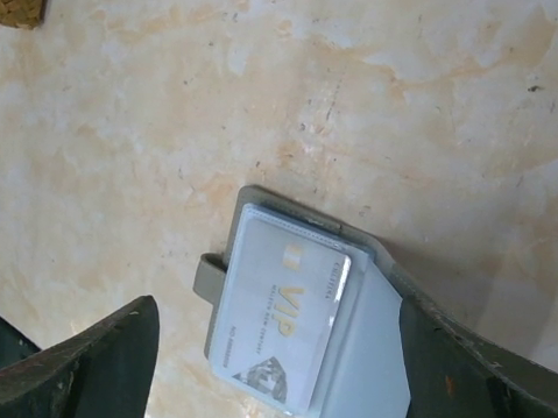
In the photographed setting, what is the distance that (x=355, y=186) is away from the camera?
227 mm

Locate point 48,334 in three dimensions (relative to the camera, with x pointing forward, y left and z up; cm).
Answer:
(38.3, 17.6, -9.6)

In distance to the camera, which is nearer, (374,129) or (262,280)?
(374,129)

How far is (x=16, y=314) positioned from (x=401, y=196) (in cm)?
33.8

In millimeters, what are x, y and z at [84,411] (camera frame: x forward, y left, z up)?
(92, 36, -38)

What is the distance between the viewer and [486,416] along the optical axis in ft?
0.272

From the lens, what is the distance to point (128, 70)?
302 mm

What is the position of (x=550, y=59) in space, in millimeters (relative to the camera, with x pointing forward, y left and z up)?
(180, -98, 53)

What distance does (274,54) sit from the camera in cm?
24.5

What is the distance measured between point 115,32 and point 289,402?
23.2 centimetres

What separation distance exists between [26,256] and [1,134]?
94 mm

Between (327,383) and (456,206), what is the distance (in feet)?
0.326

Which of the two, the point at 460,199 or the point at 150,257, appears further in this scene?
the point at 150,257

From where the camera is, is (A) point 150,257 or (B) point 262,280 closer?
(B) point 262,280

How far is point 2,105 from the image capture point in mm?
382

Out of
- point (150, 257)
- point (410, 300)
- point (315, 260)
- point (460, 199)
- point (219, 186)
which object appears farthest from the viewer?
point (150, 257)

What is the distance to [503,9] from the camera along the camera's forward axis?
187 millimetres

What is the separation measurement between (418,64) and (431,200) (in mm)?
56

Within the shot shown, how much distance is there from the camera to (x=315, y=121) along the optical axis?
236 millimetres

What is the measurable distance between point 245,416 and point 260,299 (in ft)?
0.266

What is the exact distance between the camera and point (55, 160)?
13.88 inches

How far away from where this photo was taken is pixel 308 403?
23.8 cm

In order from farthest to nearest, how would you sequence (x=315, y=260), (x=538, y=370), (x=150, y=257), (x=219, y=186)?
(x=150, y=257), (x=219, y=186), (x=315, y=260), (x=538, y=370)
